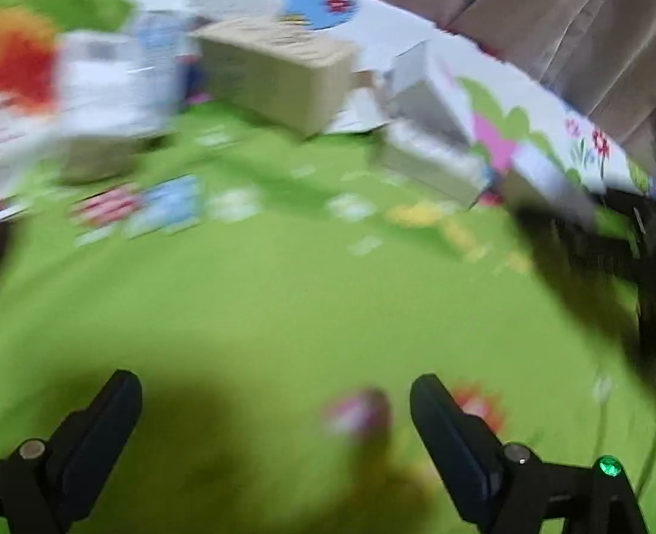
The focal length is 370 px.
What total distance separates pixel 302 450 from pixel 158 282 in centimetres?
8.6

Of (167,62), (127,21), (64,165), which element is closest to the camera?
(64,165)

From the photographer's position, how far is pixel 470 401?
15.3 cm

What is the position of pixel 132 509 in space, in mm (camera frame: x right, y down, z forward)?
(-60, 79, 87)

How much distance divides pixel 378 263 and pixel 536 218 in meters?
0.150

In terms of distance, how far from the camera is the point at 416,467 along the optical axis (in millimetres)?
127

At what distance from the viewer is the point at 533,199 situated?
9.20 inches

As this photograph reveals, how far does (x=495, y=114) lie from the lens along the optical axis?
0.329 meters

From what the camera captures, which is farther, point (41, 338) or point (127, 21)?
point (127, 21)

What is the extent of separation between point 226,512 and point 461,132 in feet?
0.844

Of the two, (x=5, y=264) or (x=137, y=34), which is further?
(x=137, y=34)

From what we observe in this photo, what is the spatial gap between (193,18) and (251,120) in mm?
101

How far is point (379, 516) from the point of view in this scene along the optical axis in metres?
0.111

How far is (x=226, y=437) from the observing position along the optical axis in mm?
113

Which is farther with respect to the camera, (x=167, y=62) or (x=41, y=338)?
(x=167, y=62)

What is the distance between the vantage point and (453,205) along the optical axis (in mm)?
238

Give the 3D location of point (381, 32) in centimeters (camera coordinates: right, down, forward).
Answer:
(5.8, -21.9, 29.4)

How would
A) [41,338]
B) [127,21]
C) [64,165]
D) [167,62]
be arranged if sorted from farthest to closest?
[127,21] → [167,62] → [64,165] → [41,338]

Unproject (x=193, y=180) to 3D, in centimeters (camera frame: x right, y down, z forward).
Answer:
(-6.5, -4.3, 16.8)

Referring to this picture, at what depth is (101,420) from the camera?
0.074 metres

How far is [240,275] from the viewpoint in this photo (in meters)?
0.153

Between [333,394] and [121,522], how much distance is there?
3.58 inches

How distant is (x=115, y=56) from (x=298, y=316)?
15.5cm
